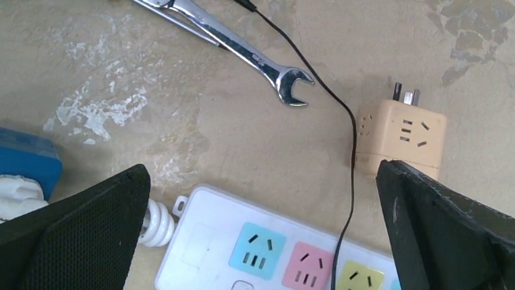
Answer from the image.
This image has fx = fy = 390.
Judged from the camera's view, is the sentence 'the beige adapter is not on the gripper's left' true or false?
Answer:
true
If someone blew on the beige adapter from the side facing the middle of the photo, which way would it drift in the image, right or left?
Answer:
right
